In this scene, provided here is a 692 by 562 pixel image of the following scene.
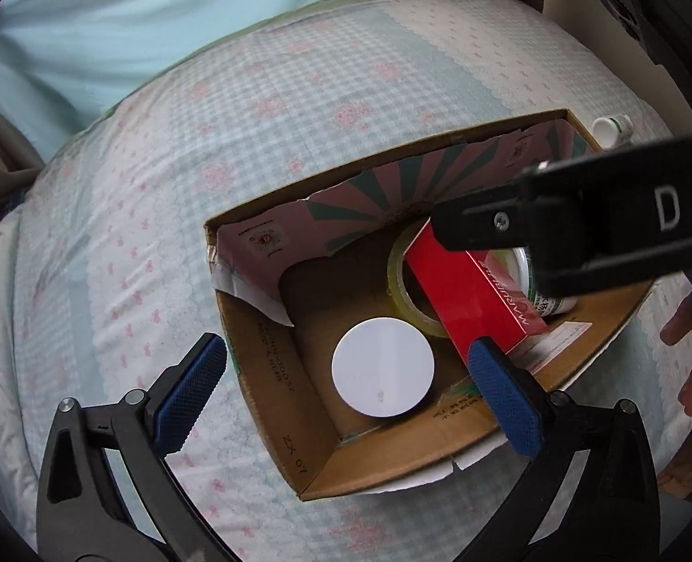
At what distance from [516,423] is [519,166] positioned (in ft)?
0.814

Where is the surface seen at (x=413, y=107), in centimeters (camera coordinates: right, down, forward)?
(8.0, -20.3, 28.7)

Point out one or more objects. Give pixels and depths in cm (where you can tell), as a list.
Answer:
- red carton (475, 296): 15.1 cm
- open cardboard box (274, 380): 16.2 cm
- white-lidded jar (382, 373): 18.1 cm
- white bottle (611, 130)

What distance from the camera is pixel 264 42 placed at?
356mm

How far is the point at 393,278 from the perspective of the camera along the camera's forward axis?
0.203 metres

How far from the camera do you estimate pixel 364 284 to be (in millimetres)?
236

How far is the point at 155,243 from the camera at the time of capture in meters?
0.274

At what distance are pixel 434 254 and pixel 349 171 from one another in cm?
7.6

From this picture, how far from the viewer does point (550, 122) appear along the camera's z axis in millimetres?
174

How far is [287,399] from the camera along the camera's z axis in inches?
6.42

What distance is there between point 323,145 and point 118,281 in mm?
292

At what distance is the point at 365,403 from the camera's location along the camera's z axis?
0.177 m

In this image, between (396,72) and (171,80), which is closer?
(396,72)

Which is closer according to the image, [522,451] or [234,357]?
[522,451]

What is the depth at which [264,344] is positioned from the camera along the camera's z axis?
0.174 metres

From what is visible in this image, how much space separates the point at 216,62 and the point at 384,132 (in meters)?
0.353

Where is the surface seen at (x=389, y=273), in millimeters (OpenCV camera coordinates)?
(31, -5, 205)

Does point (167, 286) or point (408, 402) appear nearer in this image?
point (408, 402)
